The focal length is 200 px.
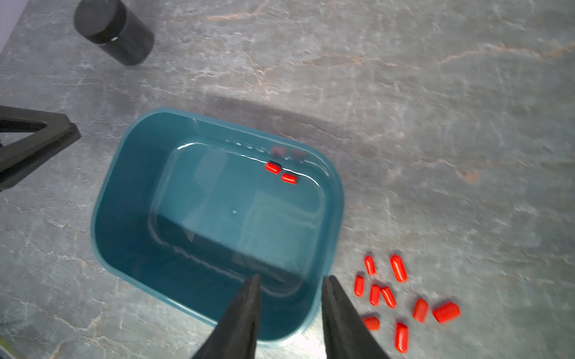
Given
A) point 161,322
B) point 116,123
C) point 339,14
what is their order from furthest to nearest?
point 116,123, point 339,14, point 161,322

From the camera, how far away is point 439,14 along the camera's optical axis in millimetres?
252

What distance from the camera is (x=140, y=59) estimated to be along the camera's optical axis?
0.305 meters

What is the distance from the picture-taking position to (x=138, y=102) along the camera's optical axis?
30.3cm

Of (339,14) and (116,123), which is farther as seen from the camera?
(116,123)

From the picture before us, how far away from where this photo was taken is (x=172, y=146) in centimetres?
27.0

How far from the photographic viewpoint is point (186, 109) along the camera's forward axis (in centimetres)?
28.7

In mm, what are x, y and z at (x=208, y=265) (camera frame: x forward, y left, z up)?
(243, 96, -101)

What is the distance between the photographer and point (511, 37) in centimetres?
23.5

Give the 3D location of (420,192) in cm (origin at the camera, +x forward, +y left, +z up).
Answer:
(22.4, -14.6, -1.8)

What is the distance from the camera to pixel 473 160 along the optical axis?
221mm

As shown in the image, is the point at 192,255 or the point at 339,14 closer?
the point at 192,255

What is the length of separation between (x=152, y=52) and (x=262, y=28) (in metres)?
0.176

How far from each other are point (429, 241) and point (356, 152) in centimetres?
11.7

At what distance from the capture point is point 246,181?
254 mm

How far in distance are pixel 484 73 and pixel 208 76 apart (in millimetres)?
347

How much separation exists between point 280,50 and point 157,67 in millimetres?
190
